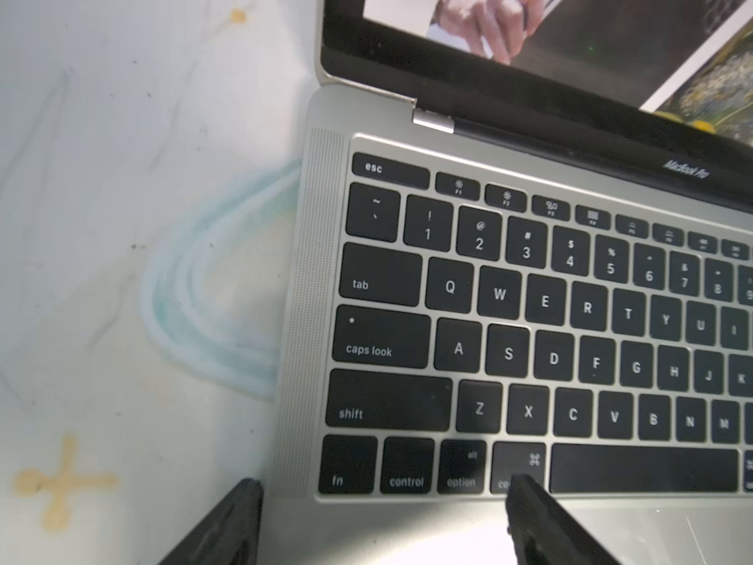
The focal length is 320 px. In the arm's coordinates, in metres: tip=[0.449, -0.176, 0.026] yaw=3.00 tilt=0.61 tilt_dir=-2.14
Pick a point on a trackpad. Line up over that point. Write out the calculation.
Trackpad: pixel (674, 534)
Going straight down, the gripper lands at: (384, 477)
Offset right in the image: about 0.121 m
Offset up in the image: about -0.035 m
Image right, in the arm's axes = (cos(yaw), sin(yaw)) = (cos(3.00), sin(3.00)) = (-0.990, 0.141)
Image up, in the arm's axes = (-sin(yaw), cos(yaw)) = (-0.141, -0.990)
Move = offset right * image right + offset up * image up = 0.121 * (-0.990, 0.141) + (-0.035) * (-0.141, -0.990) = (-0.115, 0.052) m
Goal = tip + move = (0.449, -0.176) + (-0.115, 0.052) = (0.334, -0.124) m
Length of the move = sqrt((-0.115)^2 + 0.052^2) = 0.126 m
Already lined up (within 0.02 m)? 0.126 >= 0.02, so no
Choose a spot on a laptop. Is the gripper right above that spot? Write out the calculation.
Laptop: pixel (567, 307)
Going straight down, the gripper lands at: (384, 477)
Offset right in the image: about 0.073 m
Offset up in the image: about 0.050 m
Image right, in the arm's axes = (cos(yaw), sin(yaw)) = (cos(3.00), sin(3.00)) = (-0.990, 0.141)
Image up, in the arm's axes = (-sin(yaw), cos(yaw)) = (-0.141, -0.990)
Move = offset right * image right + offset up * image up = 0.073 * (-0.990, 0.141) + 0.050 * (-0.141, -0.990) = (-0.079, -0.039) m
Goal = tip + move = (0.449, -0.176) + (-0.079, -0.039) = (0.370, -0.215) m
Length of the move = sqrt((-0.079)^2 + (-0.039)^2) = 0.088 m
Lined up (within 0.02 m)? 0.088 >= 0.02, so no
